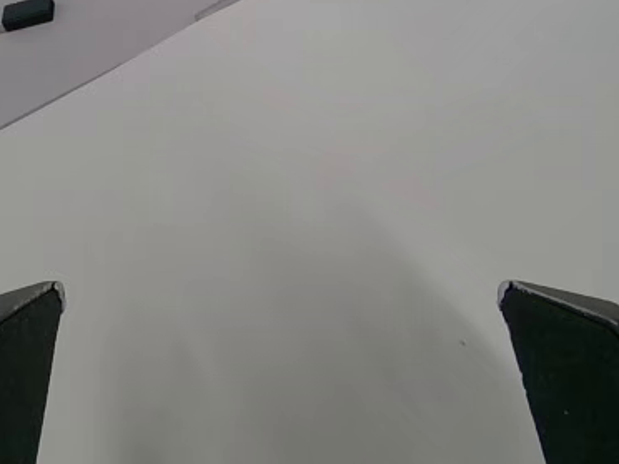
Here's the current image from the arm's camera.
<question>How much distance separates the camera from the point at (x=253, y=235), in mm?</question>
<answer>I'd estimate 198 millimetres.</answer>
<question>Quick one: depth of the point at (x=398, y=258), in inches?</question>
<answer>The camera is 7.4 inches from the point at (x=398, y=258).</answer>
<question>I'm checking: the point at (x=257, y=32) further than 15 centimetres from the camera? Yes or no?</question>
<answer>yes</answer>
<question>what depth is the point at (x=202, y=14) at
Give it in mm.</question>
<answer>I'd estimate 268 millimetres.</answer>
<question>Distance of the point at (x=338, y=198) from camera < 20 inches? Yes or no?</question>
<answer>yes</answer>
